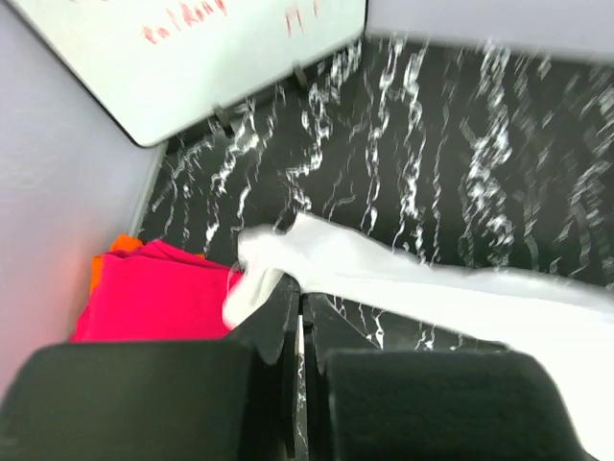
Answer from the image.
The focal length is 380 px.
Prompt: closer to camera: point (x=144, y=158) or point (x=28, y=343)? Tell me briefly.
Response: Going with point (x=28, y=343).

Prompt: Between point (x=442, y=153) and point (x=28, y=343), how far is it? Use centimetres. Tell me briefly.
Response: About 61.9 cm, straight-line.

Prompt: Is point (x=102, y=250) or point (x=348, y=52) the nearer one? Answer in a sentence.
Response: I'd say point (x=102, y=250).

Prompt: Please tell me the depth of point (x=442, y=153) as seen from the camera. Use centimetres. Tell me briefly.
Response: Maybe 57.9 cm.

